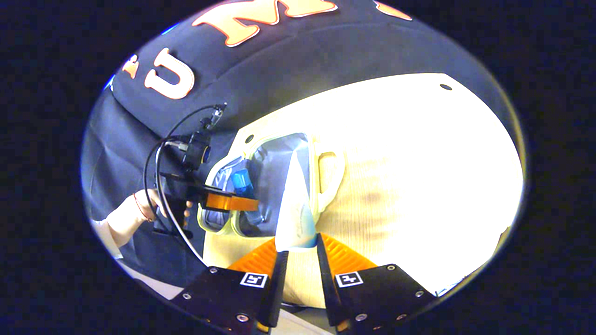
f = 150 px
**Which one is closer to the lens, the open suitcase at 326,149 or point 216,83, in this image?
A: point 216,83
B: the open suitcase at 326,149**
B: the open suitcase at 326,149

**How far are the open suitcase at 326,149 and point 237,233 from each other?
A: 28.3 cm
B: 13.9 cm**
A: 28.3 cm

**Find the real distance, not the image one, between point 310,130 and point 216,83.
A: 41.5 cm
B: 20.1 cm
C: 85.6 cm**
A: 41.5 cm

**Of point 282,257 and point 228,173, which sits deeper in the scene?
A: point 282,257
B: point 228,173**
B: point 228,173

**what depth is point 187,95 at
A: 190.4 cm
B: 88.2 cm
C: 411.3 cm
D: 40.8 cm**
D: 40.8 cm

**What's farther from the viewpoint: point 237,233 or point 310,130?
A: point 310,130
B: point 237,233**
A: point 310,130

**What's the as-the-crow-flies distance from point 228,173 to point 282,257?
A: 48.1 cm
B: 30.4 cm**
A: 48.1 cm

